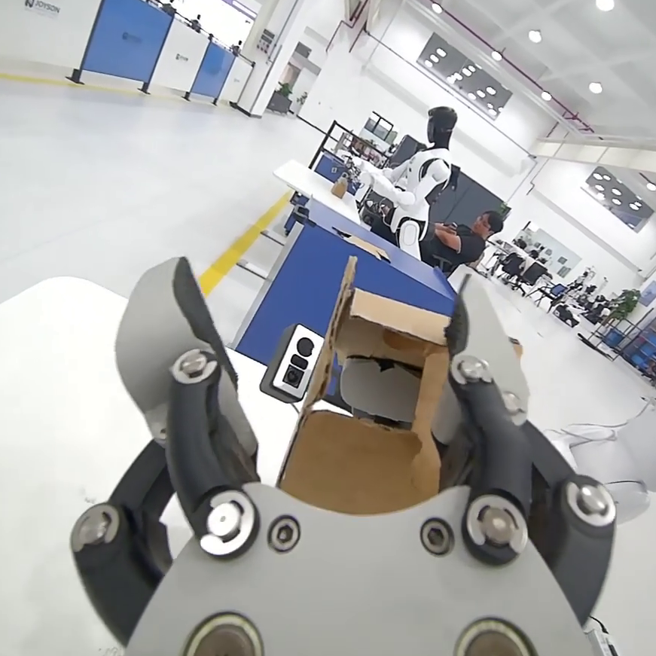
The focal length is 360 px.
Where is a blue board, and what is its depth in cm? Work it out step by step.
Pixel: (130, 30)
Opposite edges: (117, 75), (141, 0)
Span in the image = √((141 - 117)² + (75 - 0)²) = 79 px
Physical span ≈ 84.0 cm
Depth = focal length × physical span / span in the image = 360 × 84.0 / 79 = 382.8 cm
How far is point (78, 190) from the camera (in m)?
2.00
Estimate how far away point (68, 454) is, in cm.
34.8
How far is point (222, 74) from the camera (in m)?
6.12
